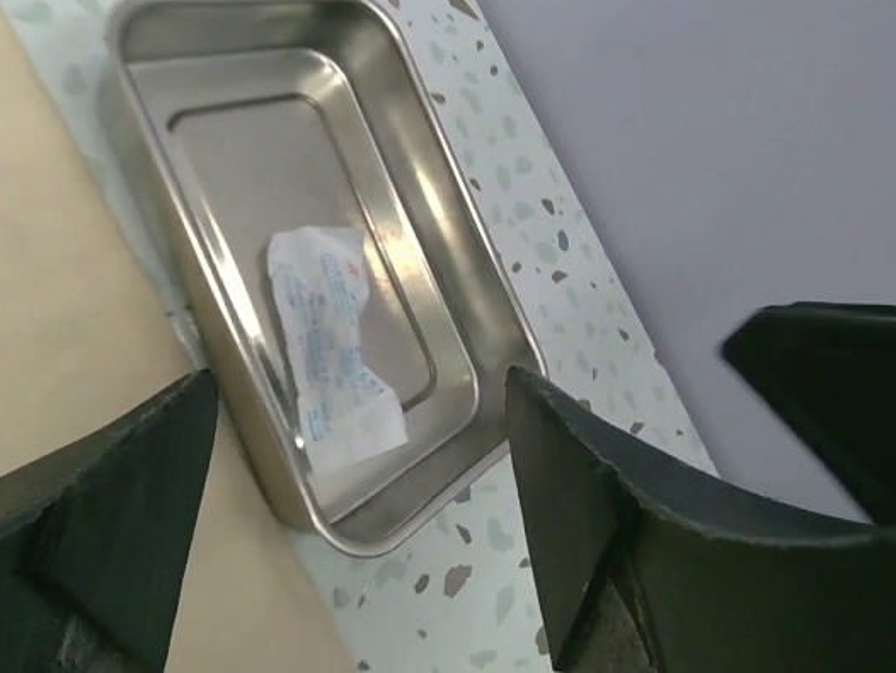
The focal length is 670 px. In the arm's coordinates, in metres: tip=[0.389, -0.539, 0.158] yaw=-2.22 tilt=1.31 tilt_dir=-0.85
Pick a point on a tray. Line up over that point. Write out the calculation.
Tray: at (264, 111)
Spot straight below the gripper: (145, 449)
Offset right in the image: about 0.035 m
Offset up in the image: about 0.169 m
Image right, in the arm's axes = (cos(yaw), sin(yaw)) = (cos(-2.22), sin(-2.22)) = (-0.605, -0.797)
Image up, in the arm's axes = (-sin(yaw), cos(yaw)) = (0.797, -0.605)
Move = offset right * image right + offset up * image up = 0.035 * (-0.605, -0.797) + 0.169 * (0.797, -0.605) = (0.114, -0.130) m
Goal = tip + move = (0.389, -0.539) + (0.114, -0.130) = (0.503, -0.669) m
Length of the move = sqrt(0.114^2 + (-0.130)^2) = 0.173 m
Lined up already (within 0.02 m)? 0.173 >= 0.02, so no
